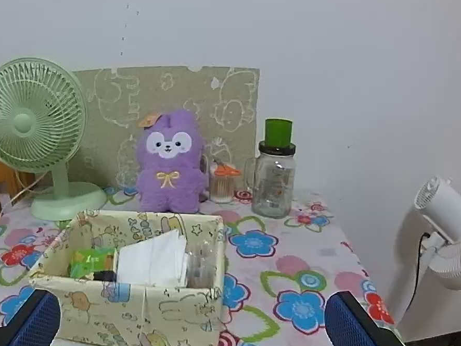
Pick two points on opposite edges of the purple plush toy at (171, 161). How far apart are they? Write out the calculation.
Physical span ≈ 12.4 cm
Edge pixels: (138, 161), (200, 161)
Span in the image = 200 - 138 = 62 px
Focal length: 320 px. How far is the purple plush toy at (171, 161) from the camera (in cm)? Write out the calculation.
Distance = focal length * physical span / span in the image = 320 * 12.4 / 62 = 64.0 cm
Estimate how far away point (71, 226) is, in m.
0.390
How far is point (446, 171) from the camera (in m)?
0.684
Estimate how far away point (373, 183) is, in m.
0.720
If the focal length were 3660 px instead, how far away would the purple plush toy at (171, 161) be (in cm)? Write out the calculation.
Distance = focal length * physical span / span in the image = 3660 * 12.4 / 62 = 732.0 cm
